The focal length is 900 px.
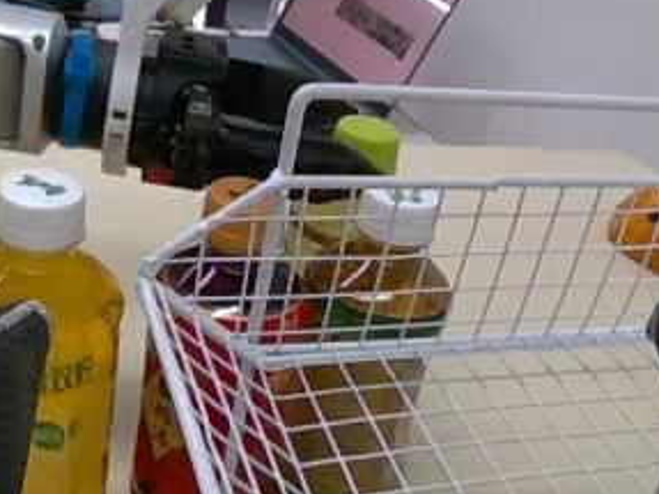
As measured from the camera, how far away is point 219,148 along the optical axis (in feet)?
1.143

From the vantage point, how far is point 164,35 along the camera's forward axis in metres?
0.353

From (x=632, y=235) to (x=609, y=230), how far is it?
17mm

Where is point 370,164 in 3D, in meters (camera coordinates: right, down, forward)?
(0.016, -0.034, 0.365)

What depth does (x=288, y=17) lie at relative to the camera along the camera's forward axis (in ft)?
4.009

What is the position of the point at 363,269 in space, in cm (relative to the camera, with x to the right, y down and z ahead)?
(1.2, 0.8, 33.9)

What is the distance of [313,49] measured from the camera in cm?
117.8

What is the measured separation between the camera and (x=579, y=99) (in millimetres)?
237

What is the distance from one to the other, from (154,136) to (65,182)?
0.066 m

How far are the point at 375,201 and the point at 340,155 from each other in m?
0.038

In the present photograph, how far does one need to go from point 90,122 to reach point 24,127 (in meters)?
0.027

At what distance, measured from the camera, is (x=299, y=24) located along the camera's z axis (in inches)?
47.52

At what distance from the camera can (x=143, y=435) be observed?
1.159ft

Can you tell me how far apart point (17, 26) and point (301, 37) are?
0.879 m

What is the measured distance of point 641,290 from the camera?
63.3 centimetres

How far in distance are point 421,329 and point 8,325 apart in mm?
271

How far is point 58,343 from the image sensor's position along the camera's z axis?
30.0 centimetres

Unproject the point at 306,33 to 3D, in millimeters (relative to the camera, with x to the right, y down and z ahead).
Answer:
(-32, -284, 1191)
